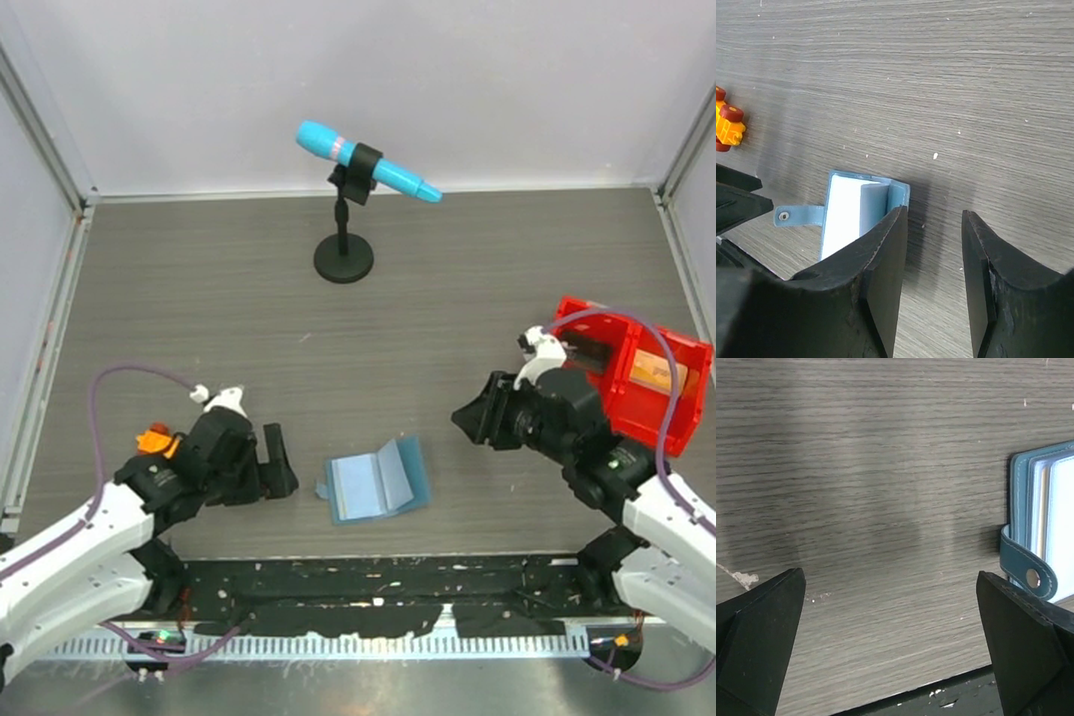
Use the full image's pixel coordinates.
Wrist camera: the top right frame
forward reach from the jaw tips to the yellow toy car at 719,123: 25.6 cm
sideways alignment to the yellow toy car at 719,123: Left: 29.8 cm
